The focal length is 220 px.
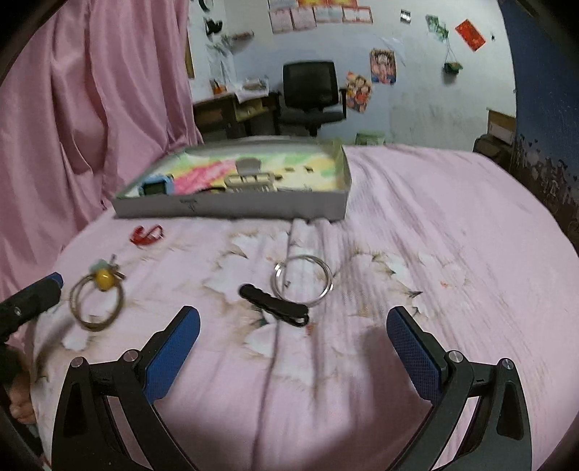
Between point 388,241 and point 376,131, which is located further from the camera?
point 376,131

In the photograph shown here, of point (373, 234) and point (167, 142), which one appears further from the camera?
point (167, 142)

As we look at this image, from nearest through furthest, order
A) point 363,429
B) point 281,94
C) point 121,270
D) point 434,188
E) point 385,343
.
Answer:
point 363,429
point 385,343
point 121,270
point 434,188
point 281,94

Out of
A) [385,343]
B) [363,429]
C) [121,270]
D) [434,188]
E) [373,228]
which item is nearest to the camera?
[363,429]

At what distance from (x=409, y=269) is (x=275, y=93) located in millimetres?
1769

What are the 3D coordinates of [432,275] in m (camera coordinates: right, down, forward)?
(0.113, 0.025, 0.152)

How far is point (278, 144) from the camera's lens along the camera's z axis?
42.3cm

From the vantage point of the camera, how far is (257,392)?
3.76 inches

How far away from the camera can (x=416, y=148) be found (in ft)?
1.578

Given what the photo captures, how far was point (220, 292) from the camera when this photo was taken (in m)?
0.163

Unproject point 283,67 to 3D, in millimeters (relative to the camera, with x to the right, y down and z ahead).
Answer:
(-65, -1535, 1483)

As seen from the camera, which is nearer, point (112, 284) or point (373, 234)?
point (112, 284)

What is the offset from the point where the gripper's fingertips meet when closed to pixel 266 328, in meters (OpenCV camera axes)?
(-0.017, 0.019, 0.010)

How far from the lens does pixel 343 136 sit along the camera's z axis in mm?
1949

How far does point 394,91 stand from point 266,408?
2.338 metres

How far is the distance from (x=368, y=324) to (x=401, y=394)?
0.052 metres

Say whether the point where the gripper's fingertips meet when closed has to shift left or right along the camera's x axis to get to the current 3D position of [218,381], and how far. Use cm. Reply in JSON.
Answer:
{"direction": "left", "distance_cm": 4.1}

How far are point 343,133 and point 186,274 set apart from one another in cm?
215.4

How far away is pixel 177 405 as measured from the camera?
0.085 meters

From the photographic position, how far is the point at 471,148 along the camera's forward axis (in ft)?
5.458

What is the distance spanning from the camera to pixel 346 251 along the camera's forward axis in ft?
0.603

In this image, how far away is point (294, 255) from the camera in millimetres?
187

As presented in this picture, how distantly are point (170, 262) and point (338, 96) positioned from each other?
1928 millimetres

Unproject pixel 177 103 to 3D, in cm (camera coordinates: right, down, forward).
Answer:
(-53.0, -65.4, 78.6)

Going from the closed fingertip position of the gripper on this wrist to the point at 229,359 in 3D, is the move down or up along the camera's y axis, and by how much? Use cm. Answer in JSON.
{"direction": "down", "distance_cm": 3.1}

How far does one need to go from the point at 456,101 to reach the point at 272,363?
8.568 feet

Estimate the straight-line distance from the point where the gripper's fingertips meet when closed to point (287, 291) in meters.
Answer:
0.035
